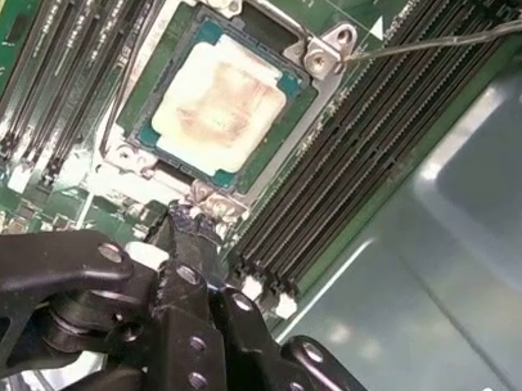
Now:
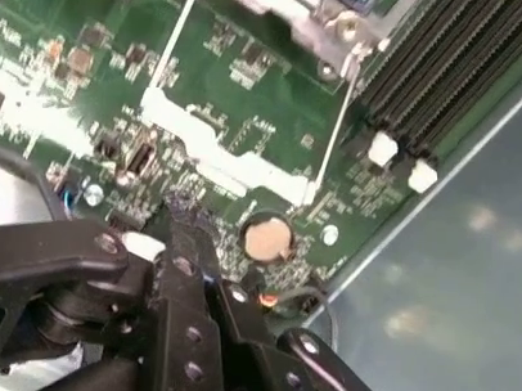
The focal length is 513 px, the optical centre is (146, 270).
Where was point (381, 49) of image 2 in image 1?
[245, 216]
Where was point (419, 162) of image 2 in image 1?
[283, 296]
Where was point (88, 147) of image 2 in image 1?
hidden
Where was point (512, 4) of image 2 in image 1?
[341, 184]
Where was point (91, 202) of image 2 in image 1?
hidden
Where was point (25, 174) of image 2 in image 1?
out of view
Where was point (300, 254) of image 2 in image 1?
hidden
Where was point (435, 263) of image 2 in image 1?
hidden
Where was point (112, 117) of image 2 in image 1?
hidden
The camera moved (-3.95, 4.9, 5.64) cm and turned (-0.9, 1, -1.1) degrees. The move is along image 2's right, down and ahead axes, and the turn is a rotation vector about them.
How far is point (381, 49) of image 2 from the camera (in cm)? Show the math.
Same point in image 1: (245, 216)
Lens distortion: small
Without the rotation = (245, 216) rotated by (0.9, -1, 1.1) degrees = (237, 210)
Shift in y = 210 − 49 = 161 px
Pixels from centre = 210 − 270 = -60 px
Depth = (focal length × move down − pixels from centre × move ahead) / shift = (513 × 4.9 − (-60) × 5.64) / 161 = (2513.7 − (-338.4)) / 161 = 2852.1 / 161 = 17.7 cm
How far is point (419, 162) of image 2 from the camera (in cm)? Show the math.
Same point in image 1: (283, 296)
Lens distortion: small
Without the rotation = (283, 296) rotated by (0.9, -1, 1.1) degrees = (273, 290)
Shift in x = 273 − 419 = -146 px
Pixels from centre = 273 − 146 = 127 px
Depth = (focal length × move right − pixels from centre × move ahead) / shift = (513 × (-3.95) − 127 × 5.64) / (-146) = (-2026.35 − 716.28) / (-146) = -2742.63 / (-146) = 18.8 cm
